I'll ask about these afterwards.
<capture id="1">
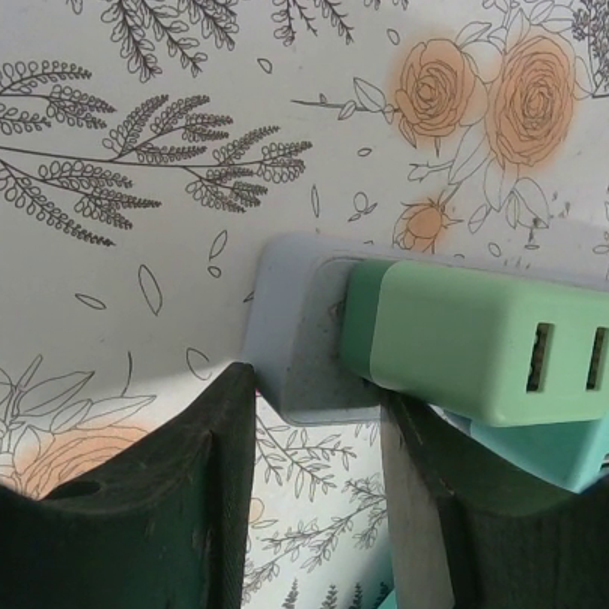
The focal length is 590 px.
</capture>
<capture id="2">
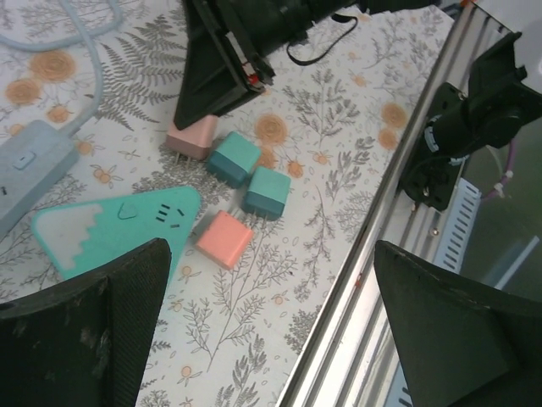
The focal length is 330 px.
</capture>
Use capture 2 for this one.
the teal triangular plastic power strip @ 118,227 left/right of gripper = left
